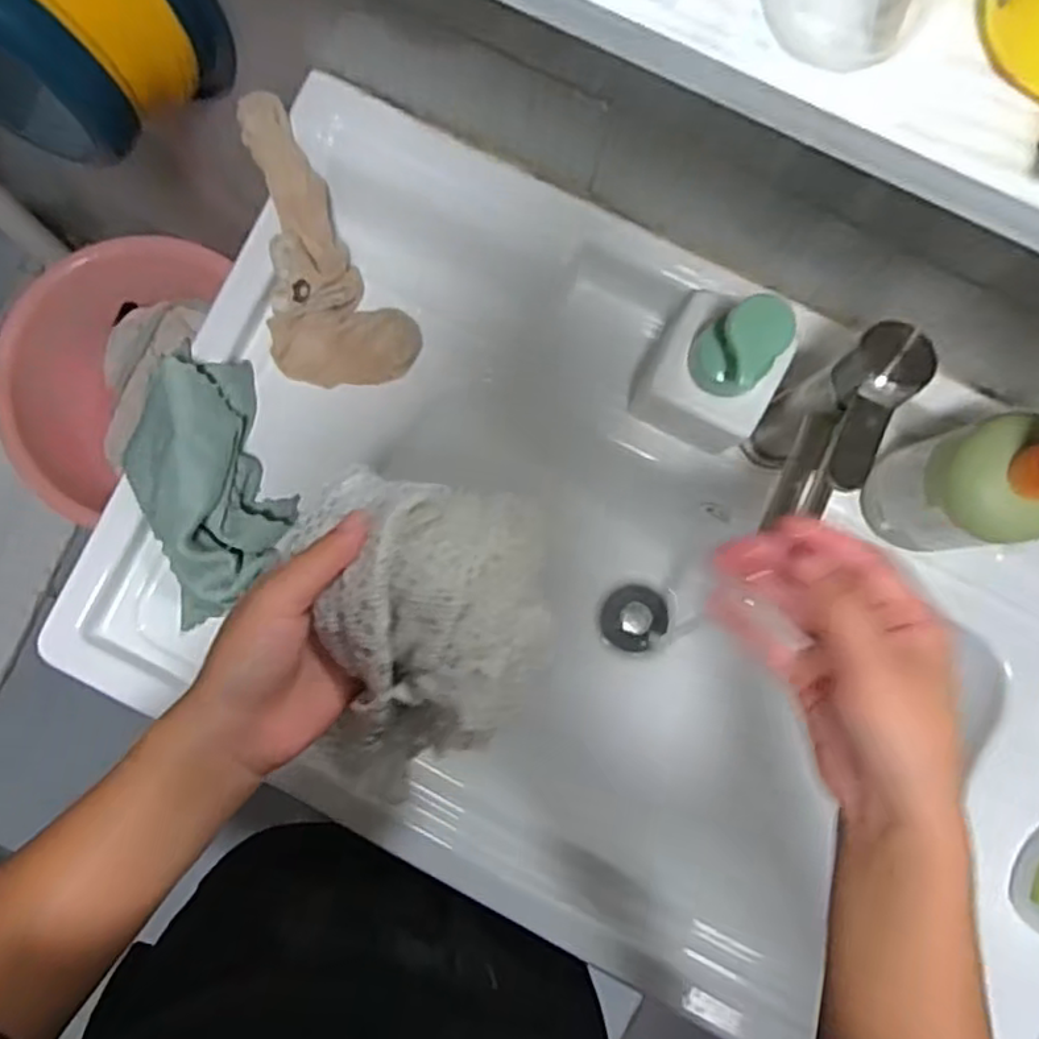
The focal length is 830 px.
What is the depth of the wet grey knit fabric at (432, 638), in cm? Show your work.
Edge pixels: (398, 479), (398, 803)
Physical size ~ 14.4 cm
Size in pixels = 803 - 479 = 324 px
Depth = focal length * physical size / size in pixels = 830 * 14.4 / 324 = 36.9 cm
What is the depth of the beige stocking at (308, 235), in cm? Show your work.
Edge pixels: (238, 104), (405, 375)
Physical size ~ 22.6 cm
Size in pixels = sqrt((405 - 238)**2 + (375 - 104)**2) = 318 px
Depth = focal length * physical size / size in pixels = 830 * 22.6 / 318 = 59.0 cm
